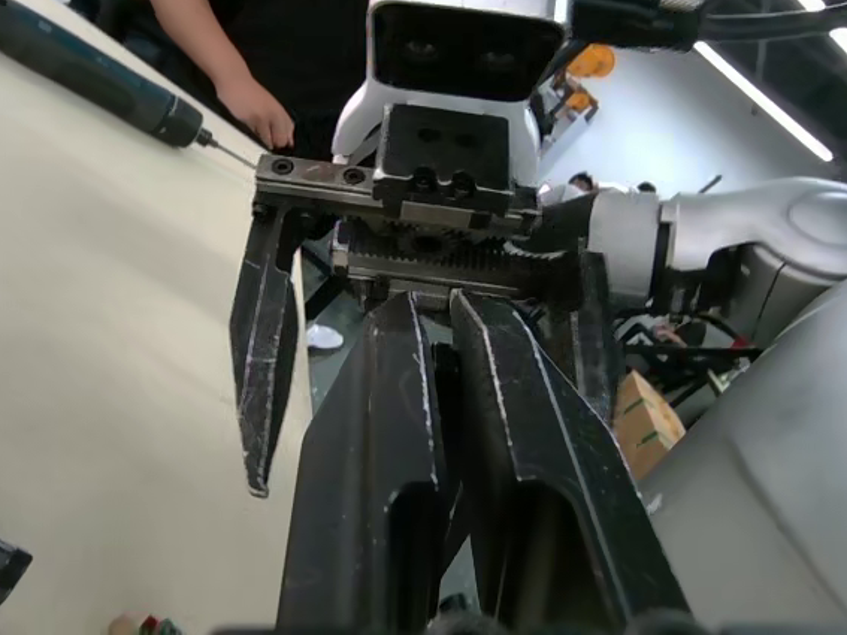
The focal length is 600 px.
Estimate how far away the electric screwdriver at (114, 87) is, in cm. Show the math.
Physical size ~ 3.7 cm
Opposite edges: (103, 107), (126, 67)
Size in pixels = sqrt((126 - 103)**2 + (107 - 67)**2) = 46 px
Depth = focal length * physical size / size in pixels = 600 * 3.7 / 46 = 48.3 cm
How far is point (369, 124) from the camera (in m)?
0.15
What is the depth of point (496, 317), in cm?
7.9
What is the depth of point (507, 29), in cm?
10.9
